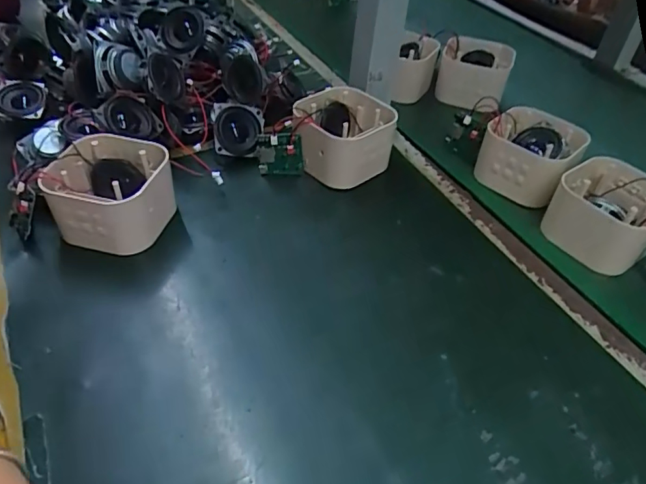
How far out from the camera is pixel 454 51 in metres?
0.679

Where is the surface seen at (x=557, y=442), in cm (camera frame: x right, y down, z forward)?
(15.4, 13.1, 33.6)

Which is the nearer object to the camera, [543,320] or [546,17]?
[543,320]

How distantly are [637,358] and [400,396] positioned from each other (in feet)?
0.627

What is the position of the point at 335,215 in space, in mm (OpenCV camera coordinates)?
(12, -26, 491)

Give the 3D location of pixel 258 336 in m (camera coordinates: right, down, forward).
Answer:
(-0.048, 0.070, 0.378)

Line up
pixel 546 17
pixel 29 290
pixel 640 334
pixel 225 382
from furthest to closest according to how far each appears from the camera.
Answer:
pixel 546 17, pixel 640 334, pixel 29 290, pixel 225 382

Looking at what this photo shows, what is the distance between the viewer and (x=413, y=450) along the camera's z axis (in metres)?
0.327

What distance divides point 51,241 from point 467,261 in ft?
1.206

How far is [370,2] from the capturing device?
20.23 inches

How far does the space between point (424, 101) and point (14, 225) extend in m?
0.506

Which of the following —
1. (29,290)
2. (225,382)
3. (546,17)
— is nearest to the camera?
(225,382)

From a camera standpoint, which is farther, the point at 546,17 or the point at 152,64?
the point at 546,17

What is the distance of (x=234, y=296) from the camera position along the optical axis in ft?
1.337

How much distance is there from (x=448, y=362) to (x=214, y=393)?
0.169m

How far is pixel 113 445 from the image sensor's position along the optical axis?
320 mm

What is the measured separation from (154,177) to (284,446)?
0.237 metres

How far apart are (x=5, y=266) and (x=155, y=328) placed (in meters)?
0.146

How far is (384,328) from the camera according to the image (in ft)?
1.279

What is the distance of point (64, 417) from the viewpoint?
0.330m

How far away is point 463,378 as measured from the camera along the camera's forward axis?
0.369m

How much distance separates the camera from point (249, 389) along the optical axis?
13.84 inches
